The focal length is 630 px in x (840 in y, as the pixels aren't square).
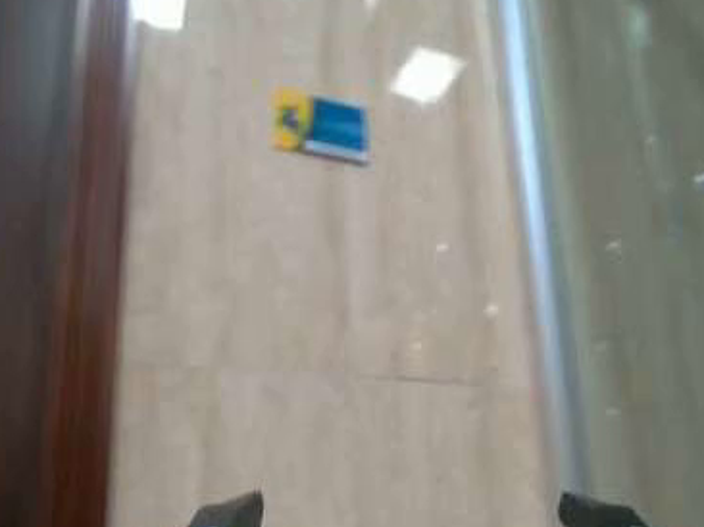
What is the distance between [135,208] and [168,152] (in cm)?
6.3

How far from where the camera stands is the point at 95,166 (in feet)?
2.200

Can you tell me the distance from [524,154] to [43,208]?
62.2 centimetres

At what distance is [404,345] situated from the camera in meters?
0.747

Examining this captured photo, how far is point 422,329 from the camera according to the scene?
76.3 centimetres

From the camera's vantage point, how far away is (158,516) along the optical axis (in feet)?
1.948

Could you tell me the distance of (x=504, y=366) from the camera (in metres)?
0.794

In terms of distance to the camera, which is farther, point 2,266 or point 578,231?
point 578,231

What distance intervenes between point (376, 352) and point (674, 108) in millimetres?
387

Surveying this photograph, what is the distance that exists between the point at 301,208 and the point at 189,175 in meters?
0.128

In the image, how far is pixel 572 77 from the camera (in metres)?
0.854

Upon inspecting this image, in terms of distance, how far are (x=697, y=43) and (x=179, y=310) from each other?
58.6 cm

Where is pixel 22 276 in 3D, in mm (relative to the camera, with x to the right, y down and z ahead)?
(-365, 11, 721)

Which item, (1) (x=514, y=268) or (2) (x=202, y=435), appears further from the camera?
(1) (x=514, y=268)

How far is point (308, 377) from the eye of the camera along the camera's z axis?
0.689m

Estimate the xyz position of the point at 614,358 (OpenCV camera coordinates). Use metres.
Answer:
(0.310, 0.083, 0.721)

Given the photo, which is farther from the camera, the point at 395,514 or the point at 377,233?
the point at 377,233

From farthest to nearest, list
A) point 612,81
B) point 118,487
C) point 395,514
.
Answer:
point 612,81
point 395,514
point 118,487

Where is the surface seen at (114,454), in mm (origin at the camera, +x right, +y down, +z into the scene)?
(-219, 134, 593)

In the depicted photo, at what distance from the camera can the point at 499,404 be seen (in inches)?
30.45

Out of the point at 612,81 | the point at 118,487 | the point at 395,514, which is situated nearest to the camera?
the point at 118,487

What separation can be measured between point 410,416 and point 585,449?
0.220 meters

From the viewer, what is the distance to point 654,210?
690 mm
